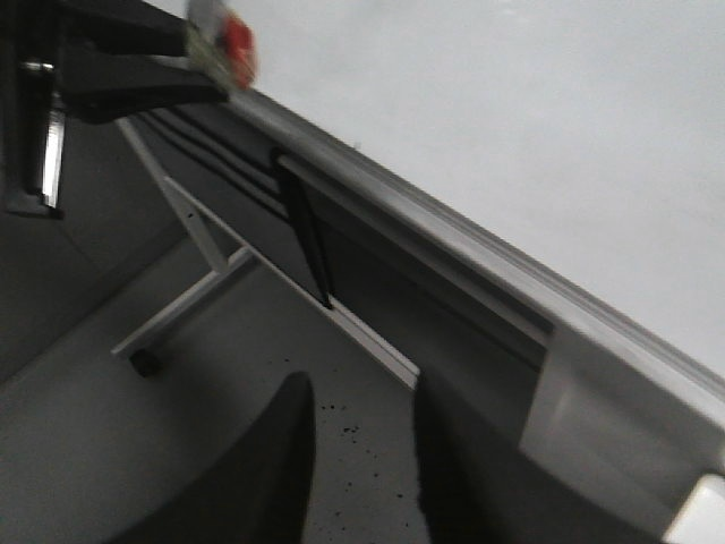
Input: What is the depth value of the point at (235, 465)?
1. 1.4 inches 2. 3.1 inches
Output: 2. 3.1 inches
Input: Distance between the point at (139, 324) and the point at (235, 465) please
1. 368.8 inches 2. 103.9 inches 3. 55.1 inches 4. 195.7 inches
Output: 3. 55.1 inches
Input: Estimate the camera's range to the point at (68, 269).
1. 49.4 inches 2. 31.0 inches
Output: 1. 49.4 inches
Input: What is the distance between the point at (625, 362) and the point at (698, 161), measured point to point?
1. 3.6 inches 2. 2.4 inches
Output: 1. 3.6 inches
